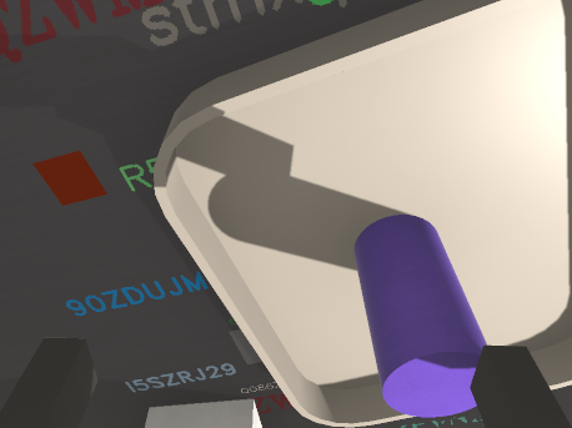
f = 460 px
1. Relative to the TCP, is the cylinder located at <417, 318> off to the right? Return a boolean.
true
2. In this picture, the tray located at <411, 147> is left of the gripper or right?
That's right.
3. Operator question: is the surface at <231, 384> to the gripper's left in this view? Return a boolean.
true
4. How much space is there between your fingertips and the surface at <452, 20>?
9.8 centimeters from the fingertips.
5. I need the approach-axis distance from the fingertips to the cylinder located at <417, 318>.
1.4 centimeters forward.
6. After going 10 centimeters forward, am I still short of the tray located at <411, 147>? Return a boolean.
false
